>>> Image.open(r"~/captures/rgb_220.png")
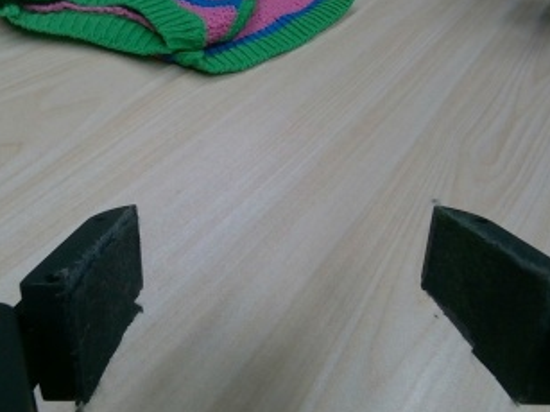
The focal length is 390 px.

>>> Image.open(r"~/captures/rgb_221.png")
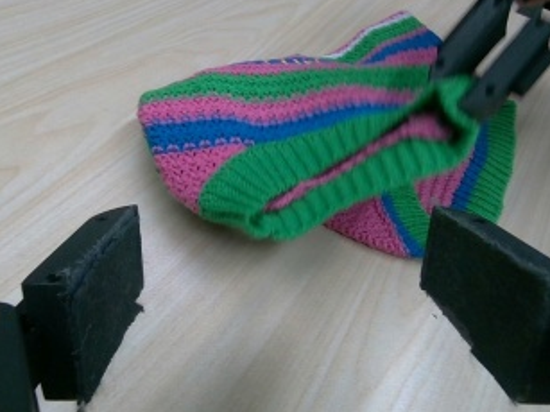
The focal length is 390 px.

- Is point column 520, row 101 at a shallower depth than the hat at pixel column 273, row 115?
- No.
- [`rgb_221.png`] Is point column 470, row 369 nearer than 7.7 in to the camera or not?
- Yes.
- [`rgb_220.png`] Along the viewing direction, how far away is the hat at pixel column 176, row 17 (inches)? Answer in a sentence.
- Its depth is about 8.0 in.
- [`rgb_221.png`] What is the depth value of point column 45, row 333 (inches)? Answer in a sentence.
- That's 2.5 in.
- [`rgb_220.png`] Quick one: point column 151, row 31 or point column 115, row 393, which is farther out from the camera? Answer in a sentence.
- Point column 151, row 31 is further away.
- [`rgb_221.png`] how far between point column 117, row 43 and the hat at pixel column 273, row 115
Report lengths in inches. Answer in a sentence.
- My estimate is 5.0 in.
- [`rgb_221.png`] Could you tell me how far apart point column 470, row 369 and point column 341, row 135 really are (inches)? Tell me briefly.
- About 4.2 in.
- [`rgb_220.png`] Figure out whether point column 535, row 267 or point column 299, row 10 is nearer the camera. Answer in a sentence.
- Point column 535, row 267 is closer.
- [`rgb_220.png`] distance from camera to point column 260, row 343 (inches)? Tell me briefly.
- 5.3 in from the camera.
